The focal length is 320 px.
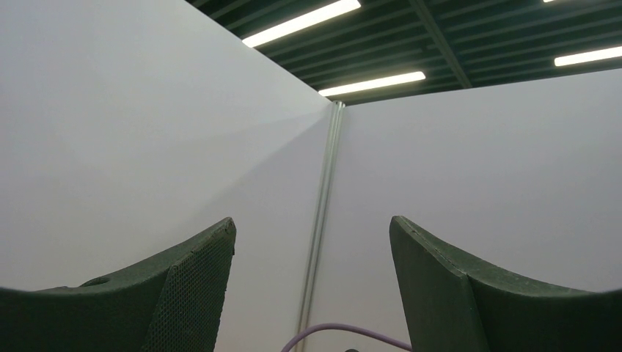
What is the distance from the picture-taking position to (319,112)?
40.59 inches

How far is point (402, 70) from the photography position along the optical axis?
2.880 m

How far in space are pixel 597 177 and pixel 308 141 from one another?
2.321 ft

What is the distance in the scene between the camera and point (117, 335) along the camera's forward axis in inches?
2.32

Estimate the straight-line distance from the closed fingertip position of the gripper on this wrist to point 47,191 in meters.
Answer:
0.564

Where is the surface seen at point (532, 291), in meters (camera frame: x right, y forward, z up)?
(0.042, 0.062, -0.022)

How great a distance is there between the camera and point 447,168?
2.750ft

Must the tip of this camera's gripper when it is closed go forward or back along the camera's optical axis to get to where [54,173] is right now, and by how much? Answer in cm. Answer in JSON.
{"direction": "forward", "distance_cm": 36.4}

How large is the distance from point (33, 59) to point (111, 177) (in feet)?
0.705

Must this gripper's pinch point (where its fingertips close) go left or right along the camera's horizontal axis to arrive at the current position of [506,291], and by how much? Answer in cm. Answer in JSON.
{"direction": "right", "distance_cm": 3.9}

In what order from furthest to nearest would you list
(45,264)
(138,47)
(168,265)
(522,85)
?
(522,85), (138,47), (45,264), (168,265)

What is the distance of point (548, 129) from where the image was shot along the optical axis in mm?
723

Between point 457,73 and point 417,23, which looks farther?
point 457,73

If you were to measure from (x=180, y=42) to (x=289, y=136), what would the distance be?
0.371 m

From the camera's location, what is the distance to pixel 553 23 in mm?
2036

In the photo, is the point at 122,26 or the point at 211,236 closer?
the point at 211,236

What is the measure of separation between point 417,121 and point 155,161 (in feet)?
2.275

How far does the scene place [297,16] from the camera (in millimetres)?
2335

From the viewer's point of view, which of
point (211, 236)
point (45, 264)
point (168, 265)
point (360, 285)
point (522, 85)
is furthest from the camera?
point (360, 285)

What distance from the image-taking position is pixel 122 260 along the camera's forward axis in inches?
23.32

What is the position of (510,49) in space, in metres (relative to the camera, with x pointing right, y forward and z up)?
(1.425, 2.306, 0.955)

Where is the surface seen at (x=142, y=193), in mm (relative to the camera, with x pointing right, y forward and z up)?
(-342, 620, -29)

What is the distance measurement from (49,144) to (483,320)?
65.1 centimetres

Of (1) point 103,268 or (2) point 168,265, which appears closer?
(2) point 168,265

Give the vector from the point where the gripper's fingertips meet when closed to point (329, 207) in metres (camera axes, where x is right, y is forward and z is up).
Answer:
(0.043, 0.877, -0.074)

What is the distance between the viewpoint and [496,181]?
76.1cm

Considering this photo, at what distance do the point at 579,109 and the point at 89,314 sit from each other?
0.915 m
